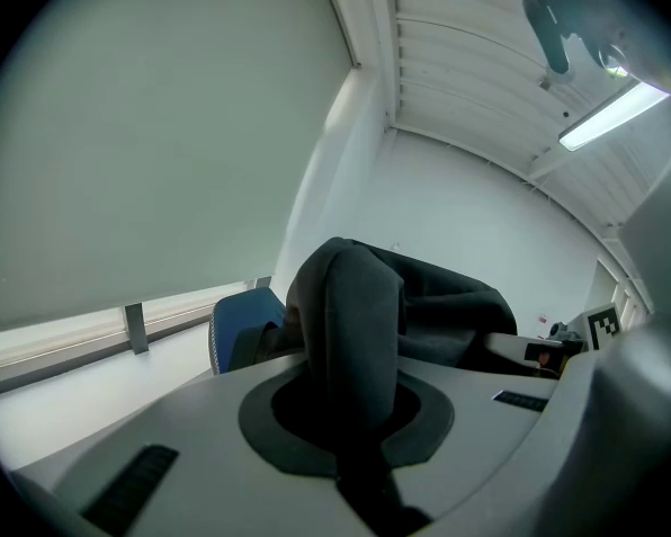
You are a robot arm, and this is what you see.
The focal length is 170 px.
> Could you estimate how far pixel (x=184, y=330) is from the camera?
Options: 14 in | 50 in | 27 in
27 in
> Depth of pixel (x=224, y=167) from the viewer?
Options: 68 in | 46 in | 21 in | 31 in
21 in
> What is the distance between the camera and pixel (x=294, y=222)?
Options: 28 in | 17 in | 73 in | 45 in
45 in
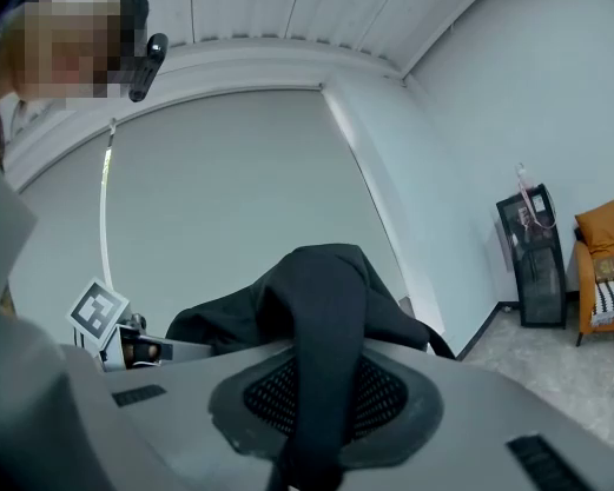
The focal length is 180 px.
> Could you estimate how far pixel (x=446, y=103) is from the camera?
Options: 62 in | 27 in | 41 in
41 in
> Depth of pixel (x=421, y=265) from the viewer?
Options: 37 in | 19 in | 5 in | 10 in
37 in
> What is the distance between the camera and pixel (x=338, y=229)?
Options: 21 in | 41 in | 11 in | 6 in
41 in
